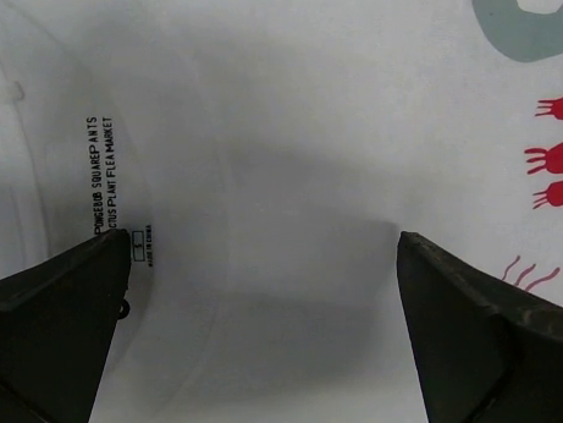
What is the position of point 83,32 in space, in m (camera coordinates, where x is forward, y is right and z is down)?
(0.127, -0.054, -0.049)

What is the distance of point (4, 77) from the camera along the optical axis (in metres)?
0.13

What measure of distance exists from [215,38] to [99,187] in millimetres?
56

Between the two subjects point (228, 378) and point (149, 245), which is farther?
point (228, 378)

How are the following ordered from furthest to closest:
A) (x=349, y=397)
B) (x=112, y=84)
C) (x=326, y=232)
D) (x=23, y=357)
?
(x=349, y=397) > (x=326, y=232) > (x=112, y=84) > (x=23, y=357)

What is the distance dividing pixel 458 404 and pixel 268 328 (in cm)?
8.0

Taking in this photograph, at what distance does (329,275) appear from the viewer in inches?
6.40

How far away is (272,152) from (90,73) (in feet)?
0.18

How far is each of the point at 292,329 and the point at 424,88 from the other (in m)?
0.09

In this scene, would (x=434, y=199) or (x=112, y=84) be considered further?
(x=434, y=199)

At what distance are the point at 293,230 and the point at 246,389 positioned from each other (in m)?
0.07

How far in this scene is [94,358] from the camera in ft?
0.41

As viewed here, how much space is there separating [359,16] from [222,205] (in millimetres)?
69

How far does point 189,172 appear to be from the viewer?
145 mm

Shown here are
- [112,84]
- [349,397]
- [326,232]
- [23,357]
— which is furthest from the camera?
[349,397]

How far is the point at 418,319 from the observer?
12.8 cm

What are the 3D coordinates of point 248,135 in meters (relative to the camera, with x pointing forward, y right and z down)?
(0.143, -0.010, -0.023)

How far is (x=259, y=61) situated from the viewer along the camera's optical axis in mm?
135

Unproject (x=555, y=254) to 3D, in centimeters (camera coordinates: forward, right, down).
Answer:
(17.1, 9.8, 1.5)

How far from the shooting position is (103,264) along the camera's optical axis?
0.423 feet

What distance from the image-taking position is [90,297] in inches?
4.80

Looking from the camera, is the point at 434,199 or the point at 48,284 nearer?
the point at 48,284

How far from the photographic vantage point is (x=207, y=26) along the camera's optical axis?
0.13 m
